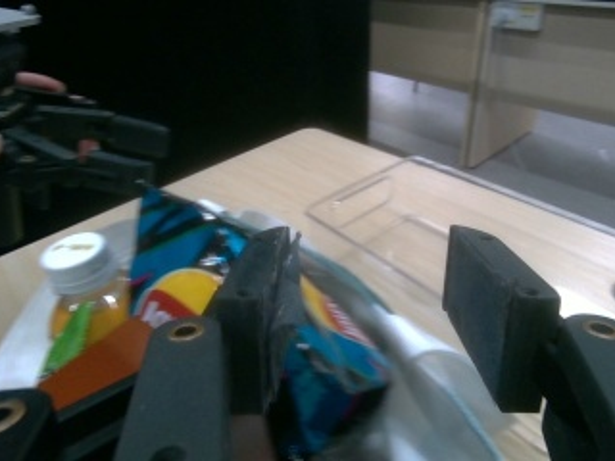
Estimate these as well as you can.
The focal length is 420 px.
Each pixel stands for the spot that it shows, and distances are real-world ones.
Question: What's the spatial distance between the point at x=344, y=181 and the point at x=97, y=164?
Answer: 35.3 cm

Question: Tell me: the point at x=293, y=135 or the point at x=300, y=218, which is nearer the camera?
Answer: the point at x=300, y=218

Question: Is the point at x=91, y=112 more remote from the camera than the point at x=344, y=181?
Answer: no

